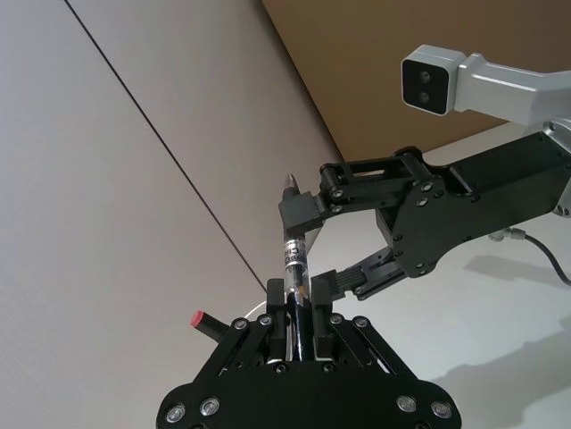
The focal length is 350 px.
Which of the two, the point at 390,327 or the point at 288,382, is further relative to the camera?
the point at 390,327

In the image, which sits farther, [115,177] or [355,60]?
[355,60]

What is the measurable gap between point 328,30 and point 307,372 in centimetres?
70.1

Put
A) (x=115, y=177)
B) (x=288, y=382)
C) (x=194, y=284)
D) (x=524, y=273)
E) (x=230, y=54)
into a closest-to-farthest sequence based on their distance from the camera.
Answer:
(x=288, y=382), (x=524, y=273), (x=115, y=177), (x=194, y=284), (x=230, y=54)

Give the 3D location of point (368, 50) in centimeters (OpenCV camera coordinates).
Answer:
(16.0, -31.8, 67.0)

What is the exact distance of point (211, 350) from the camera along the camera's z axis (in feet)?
1.430

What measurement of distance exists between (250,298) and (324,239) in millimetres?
209

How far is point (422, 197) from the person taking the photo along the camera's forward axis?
0.550 ft

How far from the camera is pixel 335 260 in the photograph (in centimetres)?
57.7

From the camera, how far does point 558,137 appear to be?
183mm

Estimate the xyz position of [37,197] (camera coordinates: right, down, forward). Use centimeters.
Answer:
(-23.2, -1.7, 32.5)

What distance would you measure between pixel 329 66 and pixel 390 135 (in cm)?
19.4

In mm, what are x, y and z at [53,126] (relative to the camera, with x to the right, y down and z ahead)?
(-234, -91, 352)

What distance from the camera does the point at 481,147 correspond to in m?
0.643

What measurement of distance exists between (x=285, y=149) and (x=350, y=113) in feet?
0.614

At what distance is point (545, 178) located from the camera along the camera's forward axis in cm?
17.7

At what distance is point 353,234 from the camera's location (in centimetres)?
62.0

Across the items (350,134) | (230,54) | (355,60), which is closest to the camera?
(230,54)

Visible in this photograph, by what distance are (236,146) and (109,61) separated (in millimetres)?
216

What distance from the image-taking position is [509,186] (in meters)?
0.174

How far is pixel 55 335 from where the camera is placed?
310mm

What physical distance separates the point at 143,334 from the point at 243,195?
26.0 centimetres

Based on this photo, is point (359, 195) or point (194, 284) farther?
point (194, 284)
